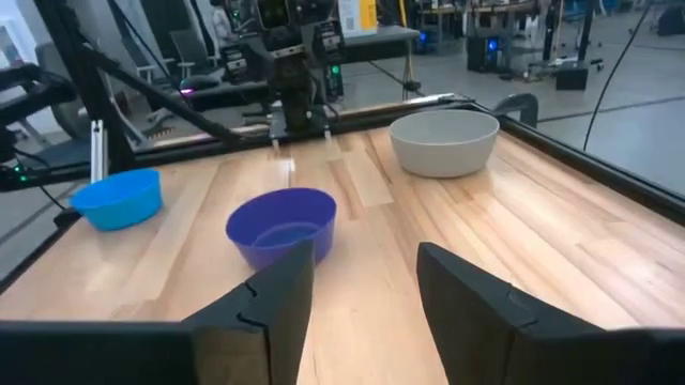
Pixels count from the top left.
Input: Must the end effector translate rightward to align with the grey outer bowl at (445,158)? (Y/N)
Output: Y
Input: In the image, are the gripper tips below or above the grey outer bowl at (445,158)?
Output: below
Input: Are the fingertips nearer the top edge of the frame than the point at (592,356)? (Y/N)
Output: Y
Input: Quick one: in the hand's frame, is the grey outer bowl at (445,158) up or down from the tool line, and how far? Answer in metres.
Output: down 0.061 metres
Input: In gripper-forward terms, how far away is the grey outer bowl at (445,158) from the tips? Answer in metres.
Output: 0.352 metres
